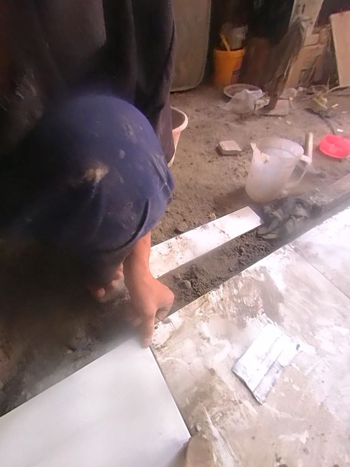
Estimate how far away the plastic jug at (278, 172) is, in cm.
62.0
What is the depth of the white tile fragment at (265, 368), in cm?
34.8
